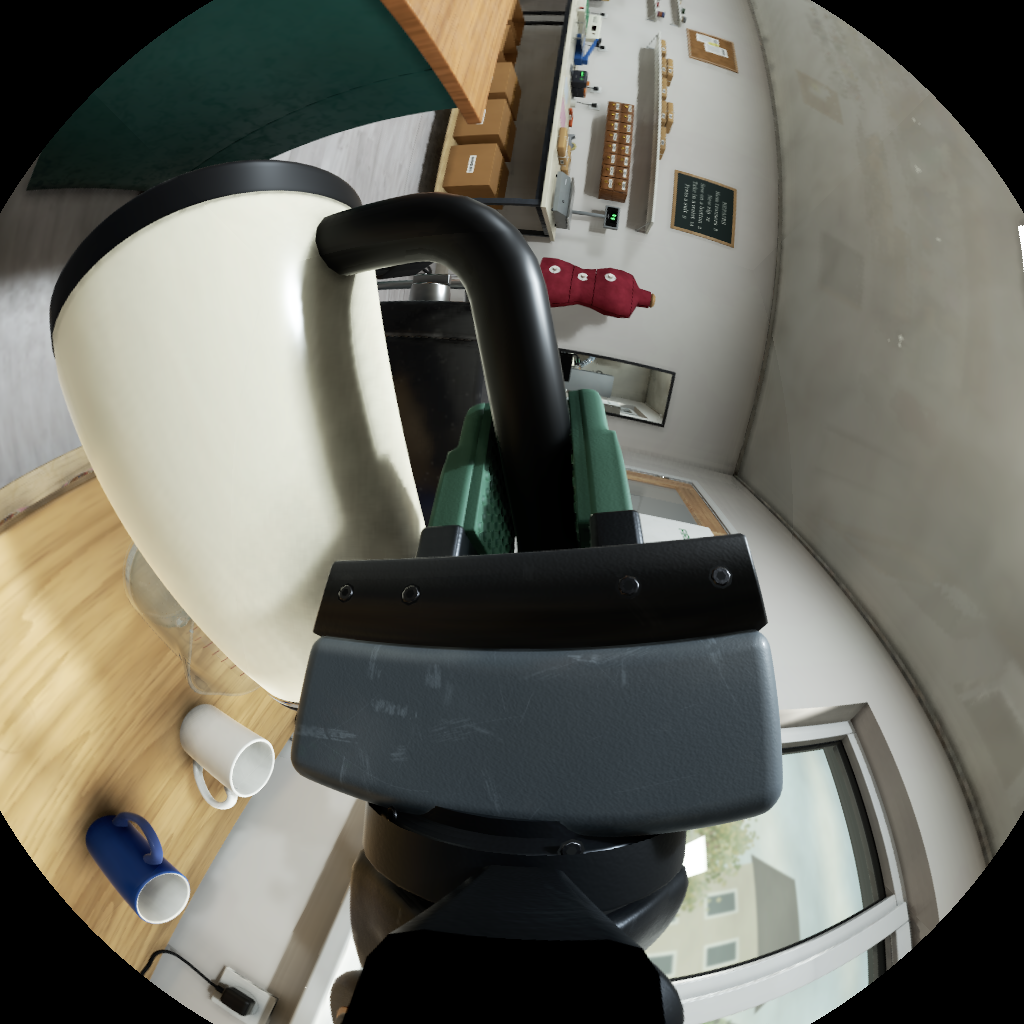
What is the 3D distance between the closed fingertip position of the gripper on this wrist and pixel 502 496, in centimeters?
3.1

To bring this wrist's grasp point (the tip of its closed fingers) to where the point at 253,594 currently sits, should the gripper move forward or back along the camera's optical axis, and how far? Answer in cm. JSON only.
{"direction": "back", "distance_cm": 3.8}

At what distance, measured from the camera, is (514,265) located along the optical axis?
76 millimetres

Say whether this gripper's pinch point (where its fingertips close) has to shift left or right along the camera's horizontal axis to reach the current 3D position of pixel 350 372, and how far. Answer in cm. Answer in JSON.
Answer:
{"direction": "left", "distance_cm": 6.3}

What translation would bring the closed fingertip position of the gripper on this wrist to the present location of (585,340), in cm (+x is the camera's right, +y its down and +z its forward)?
(50.7, -118.1, 215.8)

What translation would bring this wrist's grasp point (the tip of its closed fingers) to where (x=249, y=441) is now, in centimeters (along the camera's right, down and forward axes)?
(-8.2, 0.8, -5.0)

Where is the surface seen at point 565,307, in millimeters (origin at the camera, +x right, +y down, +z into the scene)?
(375, -1435, 2209)

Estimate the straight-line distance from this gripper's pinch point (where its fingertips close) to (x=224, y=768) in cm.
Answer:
41.9

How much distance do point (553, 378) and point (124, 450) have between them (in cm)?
12.7

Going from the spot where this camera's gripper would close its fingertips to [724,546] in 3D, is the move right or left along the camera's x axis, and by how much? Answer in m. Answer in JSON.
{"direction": "right", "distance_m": 0.030}

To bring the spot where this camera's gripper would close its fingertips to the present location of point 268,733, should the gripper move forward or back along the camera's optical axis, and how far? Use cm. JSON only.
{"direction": "forward", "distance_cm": 25.4}

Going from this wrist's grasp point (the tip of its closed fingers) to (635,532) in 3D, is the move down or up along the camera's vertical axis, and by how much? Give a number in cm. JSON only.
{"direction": "down", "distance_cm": 3.2}

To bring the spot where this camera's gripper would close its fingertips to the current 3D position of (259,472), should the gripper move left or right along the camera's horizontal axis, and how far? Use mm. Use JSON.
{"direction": "left", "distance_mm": 81}

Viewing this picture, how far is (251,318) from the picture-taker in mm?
68

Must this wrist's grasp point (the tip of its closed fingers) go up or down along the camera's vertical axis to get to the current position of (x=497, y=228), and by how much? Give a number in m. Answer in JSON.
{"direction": "up", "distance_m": 0.046}

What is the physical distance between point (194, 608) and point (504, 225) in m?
0.157

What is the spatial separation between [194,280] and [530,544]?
12.8 cm

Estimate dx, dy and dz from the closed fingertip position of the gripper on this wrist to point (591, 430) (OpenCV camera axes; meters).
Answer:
(0.011, 0.005, -0.032)

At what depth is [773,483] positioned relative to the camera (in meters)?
1.897

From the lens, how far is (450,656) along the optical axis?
0.199 feet
